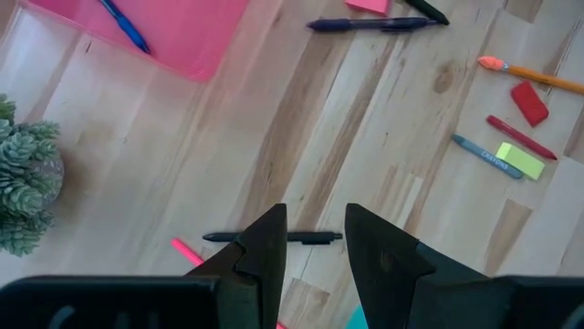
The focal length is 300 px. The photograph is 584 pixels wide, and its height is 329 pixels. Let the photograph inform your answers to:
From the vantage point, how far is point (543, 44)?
330 millimetres

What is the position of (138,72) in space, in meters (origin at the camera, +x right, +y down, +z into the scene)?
(-0.167, -0.102, 0.315)

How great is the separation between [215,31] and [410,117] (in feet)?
0.76

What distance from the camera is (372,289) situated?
8.1 cm

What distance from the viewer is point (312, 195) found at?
0.32m

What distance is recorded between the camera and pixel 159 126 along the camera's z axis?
315 mm

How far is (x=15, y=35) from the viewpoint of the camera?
312 mm

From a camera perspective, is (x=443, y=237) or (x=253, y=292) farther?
(x=443, y=237)

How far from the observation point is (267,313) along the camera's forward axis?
0.221ft

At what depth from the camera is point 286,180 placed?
1.046 feet

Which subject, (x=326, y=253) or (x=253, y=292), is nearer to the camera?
(x=253, y=292)

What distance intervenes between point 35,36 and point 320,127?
0.32m

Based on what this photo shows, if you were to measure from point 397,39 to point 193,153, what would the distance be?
25.5 cm

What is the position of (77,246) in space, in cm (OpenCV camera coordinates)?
(-22.9, 8.3, 30.9)

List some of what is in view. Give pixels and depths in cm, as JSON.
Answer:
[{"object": "grey crayon", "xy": [483, 156], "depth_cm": 32.3}, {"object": "black pen", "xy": [306, 238], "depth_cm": 31.4}]

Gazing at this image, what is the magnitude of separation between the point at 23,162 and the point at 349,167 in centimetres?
28.2

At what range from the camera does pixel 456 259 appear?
12.70 inches
